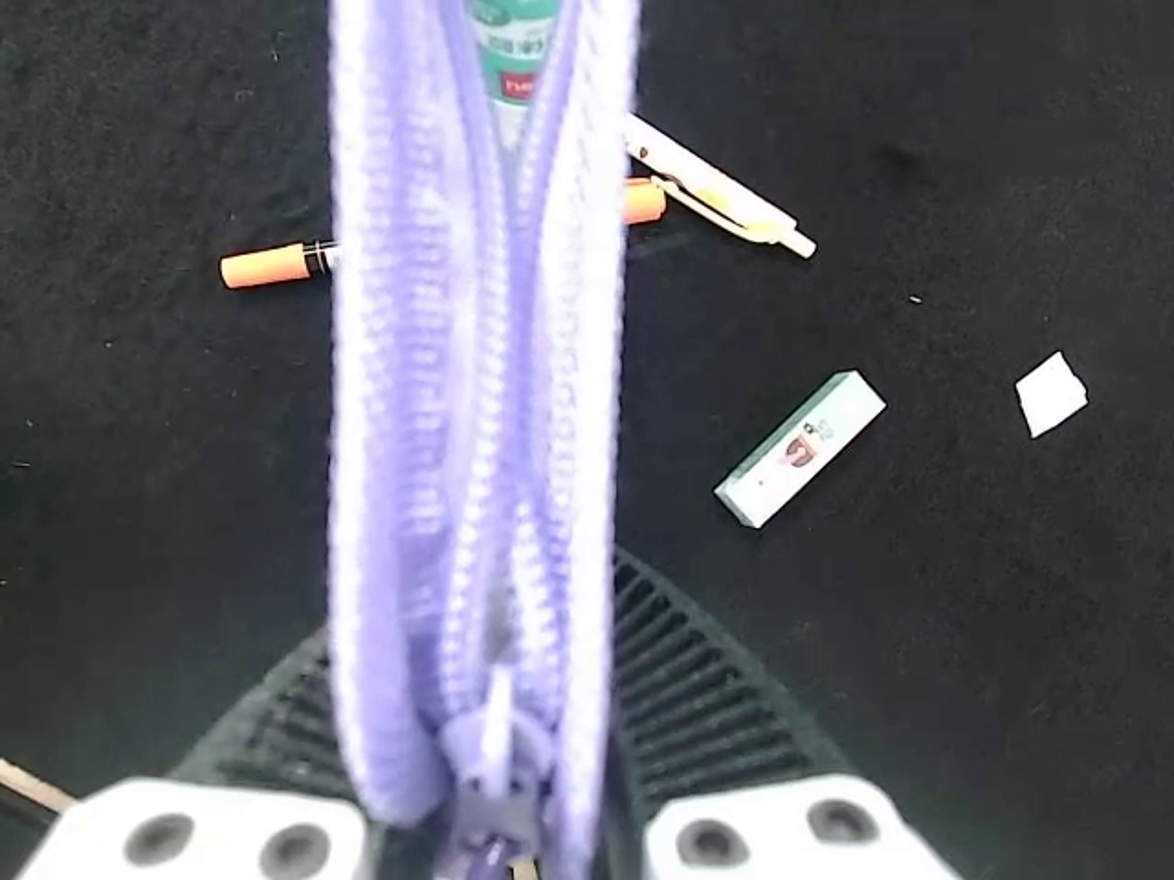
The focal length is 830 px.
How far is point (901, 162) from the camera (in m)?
0.289
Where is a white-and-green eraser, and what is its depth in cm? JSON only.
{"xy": [798, 446], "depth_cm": 27.6}
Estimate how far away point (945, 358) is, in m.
0.291
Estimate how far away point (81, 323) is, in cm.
26.5
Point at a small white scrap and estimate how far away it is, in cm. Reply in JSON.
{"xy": [1053, 393], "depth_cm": 29.5}
